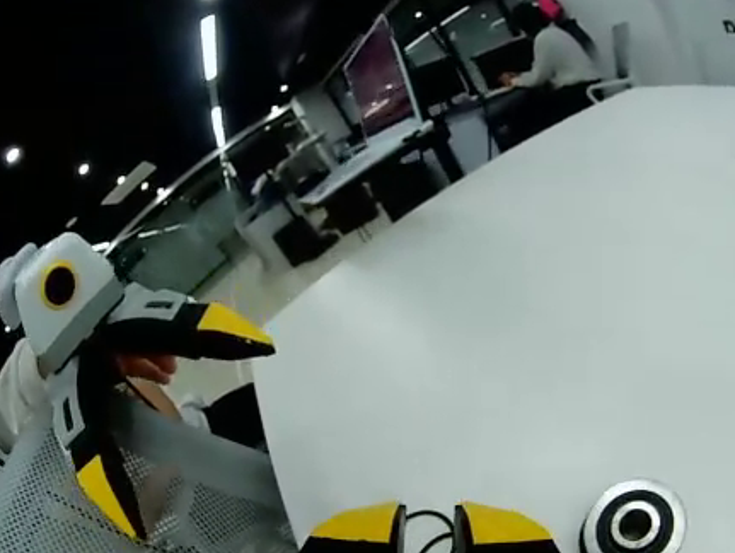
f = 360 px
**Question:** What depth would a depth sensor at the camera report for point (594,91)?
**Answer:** The camera is 148.5 cm from point (594,91).

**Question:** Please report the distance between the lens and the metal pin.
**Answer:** The camera can't see the metal pin from here.

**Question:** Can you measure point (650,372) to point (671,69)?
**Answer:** roughly 220.5 cm

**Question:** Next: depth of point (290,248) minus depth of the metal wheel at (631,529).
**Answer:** 381.5 cm.

